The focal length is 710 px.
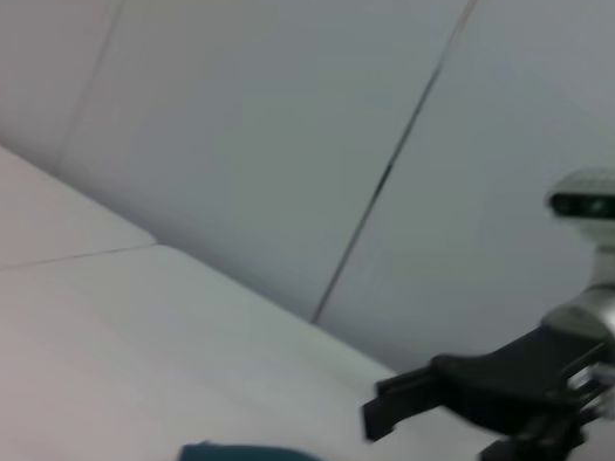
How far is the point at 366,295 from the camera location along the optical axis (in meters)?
0.82

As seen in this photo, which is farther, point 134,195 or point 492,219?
point 134,195

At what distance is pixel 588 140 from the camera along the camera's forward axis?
73.6 cm

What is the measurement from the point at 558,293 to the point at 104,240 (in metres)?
0.49

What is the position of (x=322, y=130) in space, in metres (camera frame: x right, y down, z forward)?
(0.018, -0.116, 0.822)

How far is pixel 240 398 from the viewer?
563 millimetres

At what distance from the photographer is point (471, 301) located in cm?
78.9

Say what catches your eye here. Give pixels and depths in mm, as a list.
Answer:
- pale tabletop [83,327]: 560 mm

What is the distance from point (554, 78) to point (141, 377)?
50.8 cm

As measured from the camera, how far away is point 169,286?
725 mm

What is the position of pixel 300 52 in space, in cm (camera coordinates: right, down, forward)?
(-0.8, -20.7, 82.0)

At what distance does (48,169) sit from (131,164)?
12.2 cm

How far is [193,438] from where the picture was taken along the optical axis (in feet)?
1.57

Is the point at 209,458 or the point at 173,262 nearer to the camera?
the point at 209,458

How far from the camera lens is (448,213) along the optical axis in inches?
30.99

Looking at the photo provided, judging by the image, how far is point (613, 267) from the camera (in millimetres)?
456

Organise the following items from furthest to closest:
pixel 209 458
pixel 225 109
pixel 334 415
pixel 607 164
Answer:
pixel 225 109 → pixel 607 164 → pixel 334 415 → pixel 209 458

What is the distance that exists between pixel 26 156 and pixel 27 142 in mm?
19
